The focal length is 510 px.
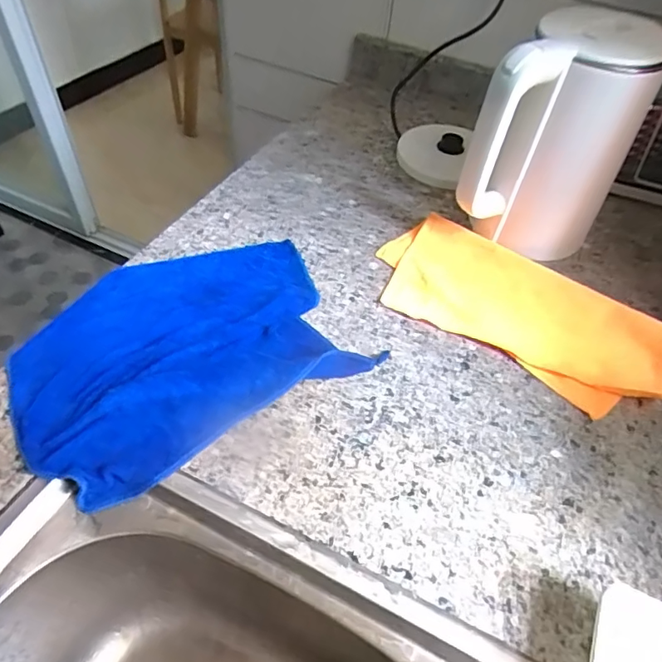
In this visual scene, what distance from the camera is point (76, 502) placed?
37.8 centimetres

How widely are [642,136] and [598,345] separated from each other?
30.7 centimetres

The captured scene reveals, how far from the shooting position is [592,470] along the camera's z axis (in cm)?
40.2

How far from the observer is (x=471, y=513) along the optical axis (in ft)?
1.241

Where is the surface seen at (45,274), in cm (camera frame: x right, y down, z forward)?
(-84.9, -16.8, 152.0)

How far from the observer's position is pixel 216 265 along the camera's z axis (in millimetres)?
531

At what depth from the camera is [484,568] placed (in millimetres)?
353

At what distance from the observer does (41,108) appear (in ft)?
4.470

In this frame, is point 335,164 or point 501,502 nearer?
point 501,502

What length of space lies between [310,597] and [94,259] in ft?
4.880

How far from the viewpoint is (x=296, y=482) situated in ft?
1.270

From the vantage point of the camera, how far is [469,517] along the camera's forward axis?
0.376 m

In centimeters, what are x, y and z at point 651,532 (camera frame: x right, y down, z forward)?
(23.9, 15.0, 37.3)

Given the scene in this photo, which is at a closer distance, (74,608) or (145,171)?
(74,608)

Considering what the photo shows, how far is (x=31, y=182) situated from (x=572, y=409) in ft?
5.708

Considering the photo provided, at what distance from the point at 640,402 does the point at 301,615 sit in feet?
1.104

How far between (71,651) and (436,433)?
1.187 feet

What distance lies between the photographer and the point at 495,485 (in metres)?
0.392

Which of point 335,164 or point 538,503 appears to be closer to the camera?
point 538,503

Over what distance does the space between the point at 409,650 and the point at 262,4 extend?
939mm

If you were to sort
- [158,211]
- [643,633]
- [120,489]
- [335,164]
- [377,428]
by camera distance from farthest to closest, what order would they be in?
1. [158,211]
2. [335,164]
3. [377,428]
4. [120,489]
5. [643,633]

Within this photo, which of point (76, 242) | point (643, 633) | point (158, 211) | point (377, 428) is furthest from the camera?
point (158, 211)

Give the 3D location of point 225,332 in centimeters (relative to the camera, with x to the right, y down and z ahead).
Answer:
(-9.7, 0.2, 46.7)
